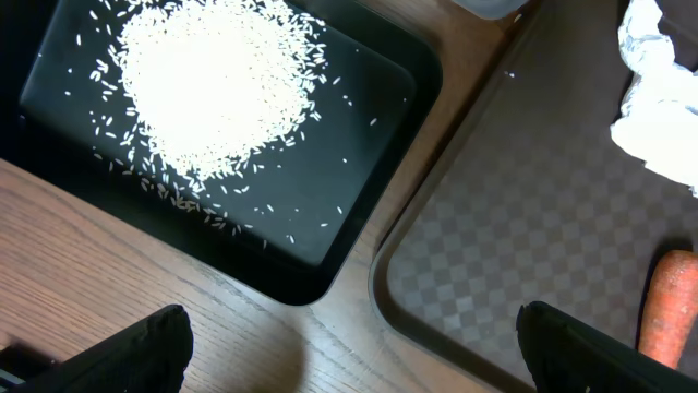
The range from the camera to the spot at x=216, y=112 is 10.0 inches.
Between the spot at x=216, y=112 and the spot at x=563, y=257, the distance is 10.9 inches.
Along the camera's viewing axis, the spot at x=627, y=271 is 10.4 inches out.
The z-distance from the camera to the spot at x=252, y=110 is 9.9 inches.
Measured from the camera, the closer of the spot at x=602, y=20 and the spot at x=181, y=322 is the spot at x=181, y=322.
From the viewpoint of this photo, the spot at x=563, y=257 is 10.4 inches away.
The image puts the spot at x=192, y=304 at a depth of 10.9 inches.
